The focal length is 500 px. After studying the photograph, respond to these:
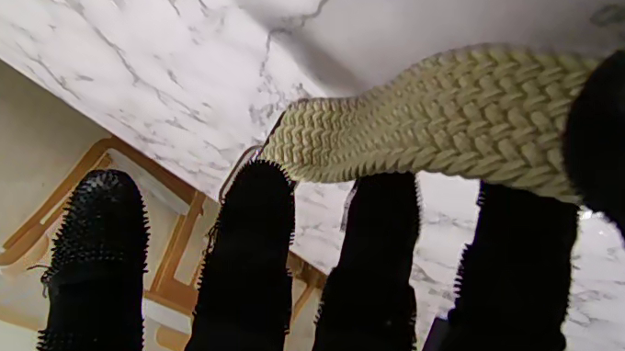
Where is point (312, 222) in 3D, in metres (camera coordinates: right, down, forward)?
(0.000, 0.036, 0.394)

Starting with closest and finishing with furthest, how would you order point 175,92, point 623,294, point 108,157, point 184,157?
point 623,294 < point 175,92 < point 184,157 < point 108,157

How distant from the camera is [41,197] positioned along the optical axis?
0.465 metres

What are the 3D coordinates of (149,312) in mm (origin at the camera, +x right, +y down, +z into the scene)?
(-182, 152, 570)

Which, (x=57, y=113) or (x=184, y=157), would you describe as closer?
(x=184, y=157)

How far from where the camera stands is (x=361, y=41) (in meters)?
0.136

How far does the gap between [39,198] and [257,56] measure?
0.376m

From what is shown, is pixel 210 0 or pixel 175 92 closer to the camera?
pixel 210 0

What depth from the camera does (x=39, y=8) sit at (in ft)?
0.756

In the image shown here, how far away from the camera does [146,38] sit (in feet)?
0.670

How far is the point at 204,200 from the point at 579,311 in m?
0.437

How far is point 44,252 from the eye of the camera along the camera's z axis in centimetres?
46.9

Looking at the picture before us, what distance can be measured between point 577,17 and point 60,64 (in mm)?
304

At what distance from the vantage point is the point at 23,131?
44.9cm

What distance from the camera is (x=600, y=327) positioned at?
11.33 inches

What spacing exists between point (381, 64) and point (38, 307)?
0.454 metres

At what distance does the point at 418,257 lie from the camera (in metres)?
0.336

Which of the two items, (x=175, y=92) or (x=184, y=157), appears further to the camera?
(x=184, y=157)

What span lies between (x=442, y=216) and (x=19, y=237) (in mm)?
388

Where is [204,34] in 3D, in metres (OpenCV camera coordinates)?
(-0.039, -0.051, 0.178)

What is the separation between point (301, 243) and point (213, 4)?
365 mm

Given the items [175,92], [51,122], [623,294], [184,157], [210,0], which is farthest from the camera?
[51,122]

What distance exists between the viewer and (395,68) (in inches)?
5.56
